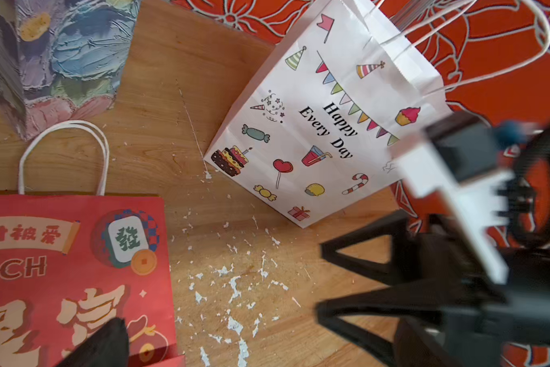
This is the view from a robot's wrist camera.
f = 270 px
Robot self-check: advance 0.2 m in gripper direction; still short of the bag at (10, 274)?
No.

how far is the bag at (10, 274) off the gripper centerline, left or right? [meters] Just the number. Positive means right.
-0.221

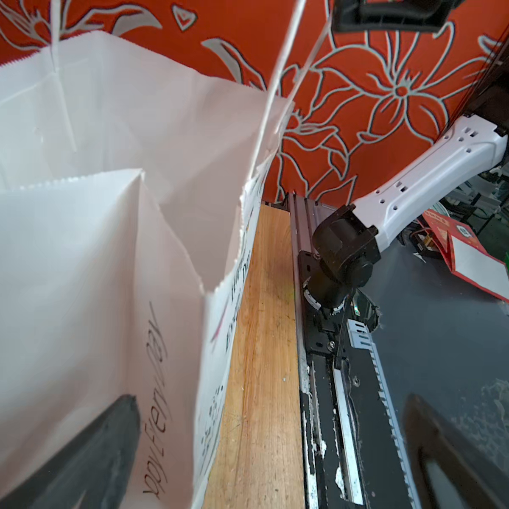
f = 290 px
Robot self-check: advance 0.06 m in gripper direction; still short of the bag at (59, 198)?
No.

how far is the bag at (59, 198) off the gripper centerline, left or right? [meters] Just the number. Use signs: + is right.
-0.074

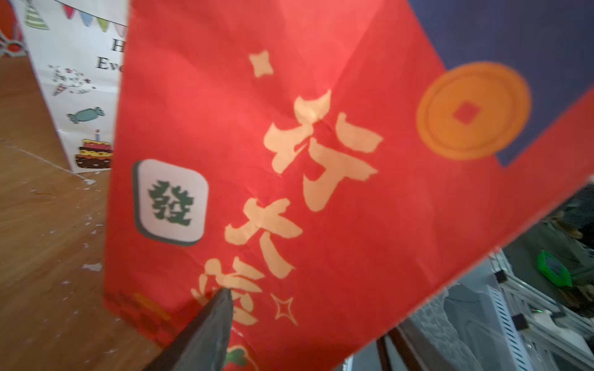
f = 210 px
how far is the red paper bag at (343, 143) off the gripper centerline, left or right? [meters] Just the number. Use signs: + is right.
0.013

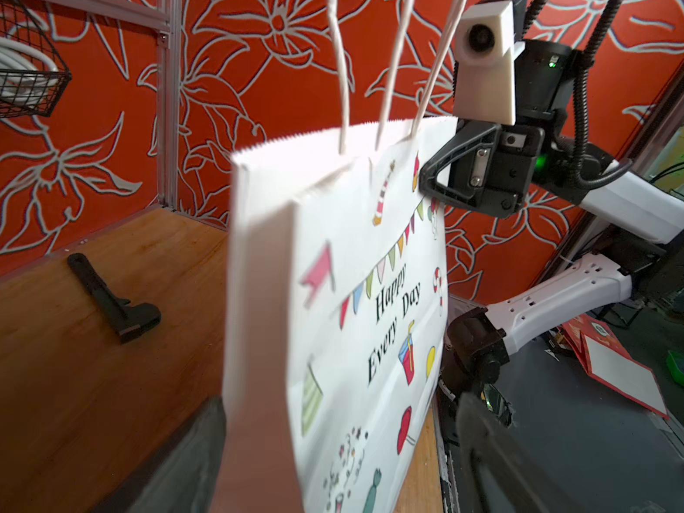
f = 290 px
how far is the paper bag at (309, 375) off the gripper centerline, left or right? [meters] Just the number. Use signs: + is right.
-0.010

